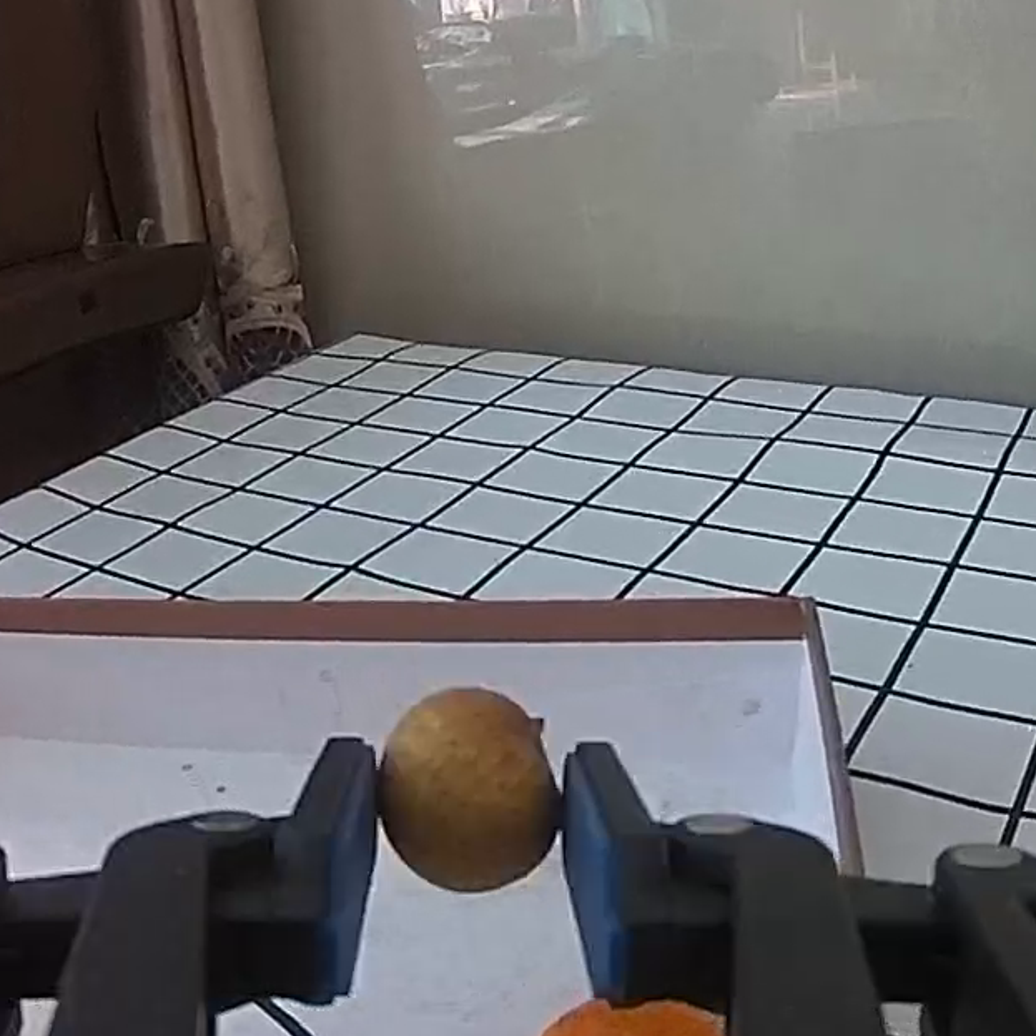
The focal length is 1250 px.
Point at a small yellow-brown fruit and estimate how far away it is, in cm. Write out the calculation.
Position in the image: (468, 792)
Edge pixels: (468, 689), (468, 892)
Span in the image = 892 - 689 = 203 px
Physical span ≈ 2.2 cm
Distance from the camera = focal length · physical span / span in the image = 1250 · 2.2 / 203 = 13.5 cm
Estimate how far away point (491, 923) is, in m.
0.26
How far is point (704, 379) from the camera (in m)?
0.57
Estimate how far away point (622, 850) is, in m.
0.10
